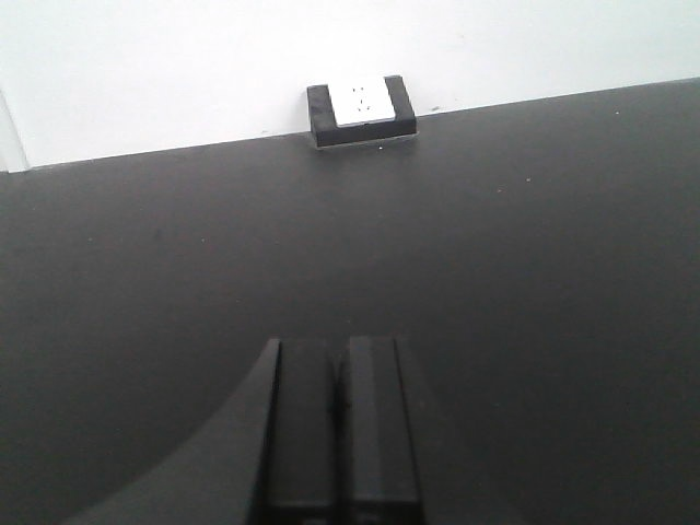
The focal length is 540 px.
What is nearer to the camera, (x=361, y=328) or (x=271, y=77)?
(x=361, y=328)

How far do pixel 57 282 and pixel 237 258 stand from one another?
0.167m

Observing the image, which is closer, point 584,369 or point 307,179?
point 584,369

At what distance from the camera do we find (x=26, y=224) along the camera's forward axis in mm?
632

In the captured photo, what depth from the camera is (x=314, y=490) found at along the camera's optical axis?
77 millimetres

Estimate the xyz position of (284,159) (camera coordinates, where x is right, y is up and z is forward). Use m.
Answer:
(-0.073, 0.108, 0.746)

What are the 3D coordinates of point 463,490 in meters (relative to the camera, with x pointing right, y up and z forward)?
(0.017, -0.034, 0.073)

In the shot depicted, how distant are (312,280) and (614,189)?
0.338 metres

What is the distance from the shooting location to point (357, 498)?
0.242 ft

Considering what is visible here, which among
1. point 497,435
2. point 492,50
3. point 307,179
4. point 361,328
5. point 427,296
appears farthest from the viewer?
point 492,50

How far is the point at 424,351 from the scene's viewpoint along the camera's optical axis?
370mm

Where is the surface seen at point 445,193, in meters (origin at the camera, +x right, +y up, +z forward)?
(0.120, 0.049, 0.599)

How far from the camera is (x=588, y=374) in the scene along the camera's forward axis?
0.337 meters

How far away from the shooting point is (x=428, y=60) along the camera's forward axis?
827mm

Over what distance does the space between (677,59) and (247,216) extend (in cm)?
75.9

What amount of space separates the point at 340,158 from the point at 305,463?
2.173ft

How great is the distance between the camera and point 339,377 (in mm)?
102

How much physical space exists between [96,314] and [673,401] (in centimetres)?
41.8

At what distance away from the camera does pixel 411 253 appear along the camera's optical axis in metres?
0.490

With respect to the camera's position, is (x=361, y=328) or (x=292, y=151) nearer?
(x=361, y=328)

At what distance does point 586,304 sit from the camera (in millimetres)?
400

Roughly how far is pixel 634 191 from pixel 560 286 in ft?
0.672

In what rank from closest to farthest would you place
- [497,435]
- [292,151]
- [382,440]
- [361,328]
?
[382,440]
[497,435]
[361,328]
[292,151]
